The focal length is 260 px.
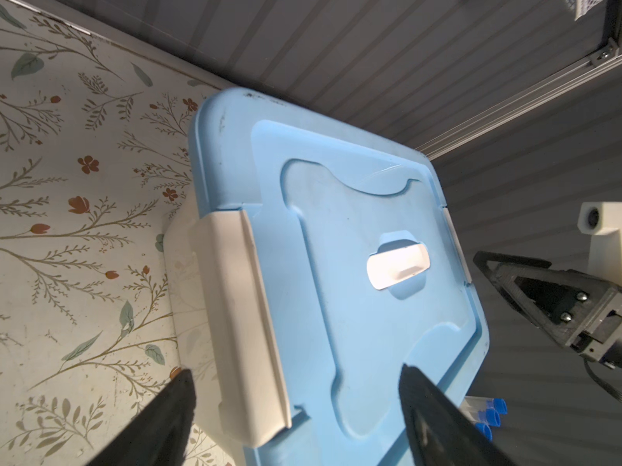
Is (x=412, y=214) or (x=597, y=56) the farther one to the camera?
(x=597, y=56)

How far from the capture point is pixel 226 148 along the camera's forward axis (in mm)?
129

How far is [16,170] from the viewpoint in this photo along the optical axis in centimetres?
20.1

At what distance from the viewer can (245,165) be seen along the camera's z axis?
13.5 cm

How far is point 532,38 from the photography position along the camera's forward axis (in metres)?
0.477

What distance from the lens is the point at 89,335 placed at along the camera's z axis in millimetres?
206

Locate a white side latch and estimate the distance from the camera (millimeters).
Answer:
(243, 315), 113 millimeters

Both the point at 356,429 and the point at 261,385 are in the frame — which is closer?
the point at 261,385

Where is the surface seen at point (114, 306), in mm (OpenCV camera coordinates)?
(-175, 61, 223)

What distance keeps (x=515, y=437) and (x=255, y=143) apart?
33.36 inches

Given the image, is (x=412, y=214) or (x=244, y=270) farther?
(x=412, y=214)

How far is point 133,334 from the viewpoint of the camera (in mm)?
227

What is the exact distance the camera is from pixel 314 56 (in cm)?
41.5

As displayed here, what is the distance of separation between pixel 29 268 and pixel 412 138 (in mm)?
775

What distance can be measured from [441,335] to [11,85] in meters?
0.433

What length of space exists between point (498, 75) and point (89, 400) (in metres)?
0.780

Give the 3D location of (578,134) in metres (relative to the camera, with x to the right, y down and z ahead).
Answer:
(0.551, -0.191, 0.569)

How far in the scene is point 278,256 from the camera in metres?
0.139
